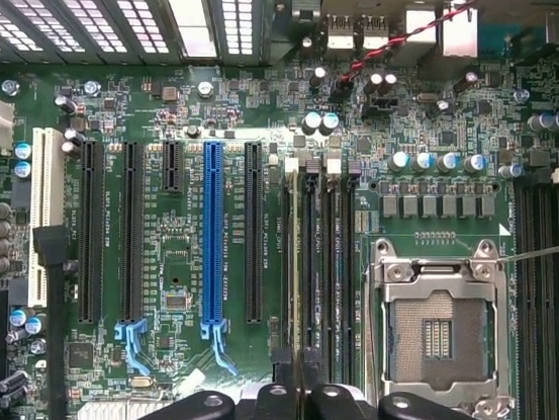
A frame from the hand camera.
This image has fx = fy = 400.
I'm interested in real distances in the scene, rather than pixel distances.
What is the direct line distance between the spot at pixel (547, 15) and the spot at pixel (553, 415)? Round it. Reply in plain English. Looks like 20 cm.
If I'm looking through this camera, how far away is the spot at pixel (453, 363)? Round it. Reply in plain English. About 20 cm from the camera.
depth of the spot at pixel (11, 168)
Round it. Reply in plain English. Estimated at 20 cm.
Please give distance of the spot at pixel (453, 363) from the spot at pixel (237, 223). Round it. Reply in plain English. That's roughly 13 cm.
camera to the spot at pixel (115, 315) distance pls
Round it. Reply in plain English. 20 cm or so.
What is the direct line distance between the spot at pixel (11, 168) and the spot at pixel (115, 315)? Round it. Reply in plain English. They're about 9 cm apart.
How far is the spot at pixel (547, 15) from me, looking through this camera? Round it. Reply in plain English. Roughly 20 cm from the viewpoint.
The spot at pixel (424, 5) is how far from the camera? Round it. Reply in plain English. Around 19 cm.
